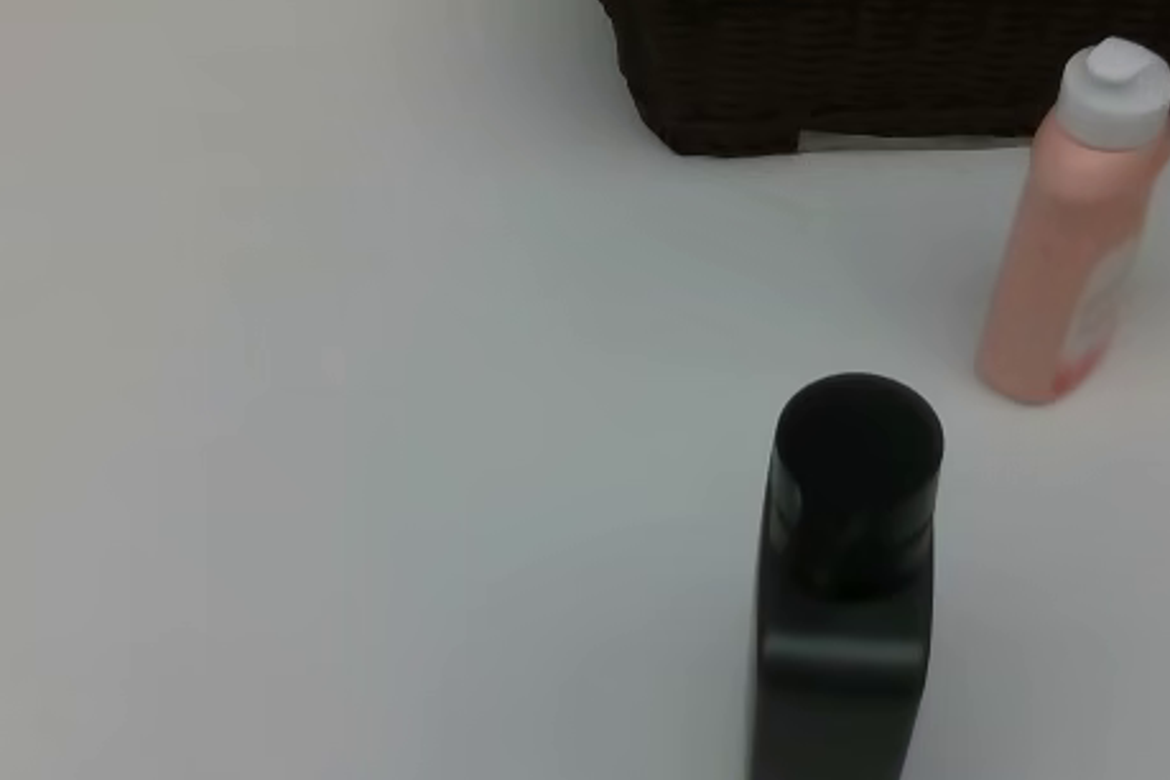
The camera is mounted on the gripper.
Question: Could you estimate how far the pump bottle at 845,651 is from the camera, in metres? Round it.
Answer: Somewhere near 0.29 m.

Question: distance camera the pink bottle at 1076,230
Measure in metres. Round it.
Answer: Depth: 0.40 m.

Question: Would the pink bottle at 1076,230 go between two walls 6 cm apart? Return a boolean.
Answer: true

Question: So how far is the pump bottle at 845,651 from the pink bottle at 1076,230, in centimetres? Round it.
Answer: Somewhere around 16 cm.

